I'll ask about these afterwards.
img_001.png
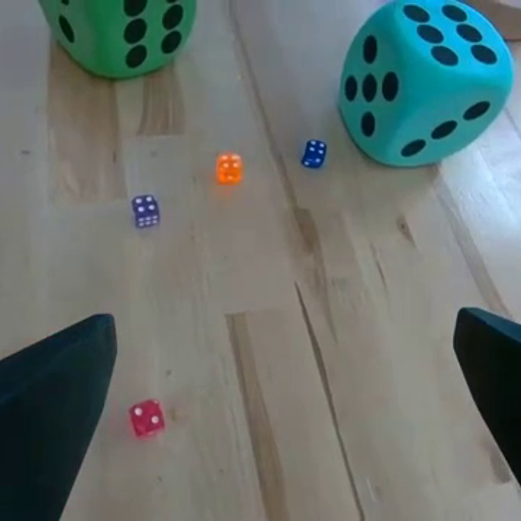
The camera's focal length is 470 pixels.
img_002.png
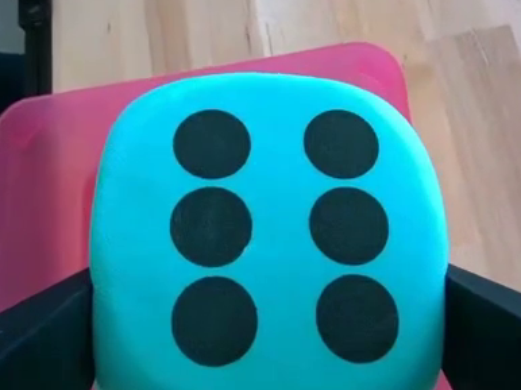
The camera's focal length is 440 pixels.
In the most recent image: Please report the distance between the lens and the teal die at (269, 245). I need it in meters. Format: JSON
{"estimate_m": 0.087}
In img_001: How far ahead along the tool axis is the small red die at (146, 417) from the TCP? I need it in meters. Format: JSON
{"estimate_m": 0.077}
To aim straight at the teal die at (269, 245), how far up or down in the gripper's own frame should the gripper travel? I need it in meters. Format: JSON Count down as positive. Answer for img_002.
{"down_m": -0.019}
